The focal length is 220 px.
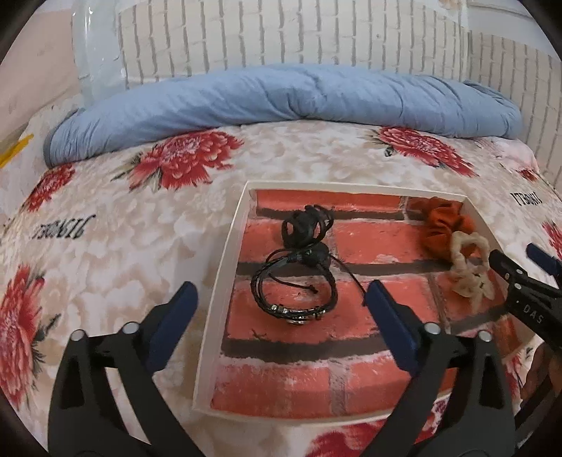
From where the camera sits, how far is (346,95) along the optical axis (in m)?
0.481

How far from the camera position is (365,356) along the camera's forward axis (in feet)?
0.454

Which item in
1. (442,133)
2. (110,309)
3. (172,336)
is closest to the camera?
(172,336)

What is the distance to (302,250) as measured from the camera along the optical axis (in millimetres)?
196

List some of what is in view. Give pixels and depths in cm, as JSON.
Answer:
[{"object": "tray", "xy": [225, 253], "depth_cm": 17.9}, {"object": "bed", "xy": [123, 246], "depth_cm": 22.2}]

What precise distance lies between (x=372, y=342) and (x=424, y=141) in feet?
1.840

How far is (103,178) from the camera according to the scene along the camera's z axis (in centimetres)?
37.2

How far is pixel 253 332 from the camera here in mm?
158

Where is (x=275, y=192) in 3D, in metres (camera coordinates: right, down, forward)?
(-0.006, -0.039, 0.263)

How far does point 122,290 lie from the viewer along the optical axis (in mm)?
177

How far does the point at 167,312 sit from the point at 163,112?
55.9 cm

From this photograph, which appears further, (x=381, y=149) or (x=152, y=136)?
(x=152, y=136)

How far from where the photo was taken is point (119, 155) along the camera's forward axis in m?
0.455

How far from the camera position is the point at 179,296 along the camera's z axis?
93 millimetres

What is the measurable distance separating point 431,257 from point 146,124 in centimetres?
66.2

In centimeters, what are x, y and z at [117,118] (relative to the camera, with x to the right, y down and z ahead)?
(-47.1, -30.2, 43.8)

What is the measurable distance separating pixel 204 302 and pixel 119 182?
0.348 m

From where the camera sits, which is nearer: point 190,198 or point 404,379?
point 404,379
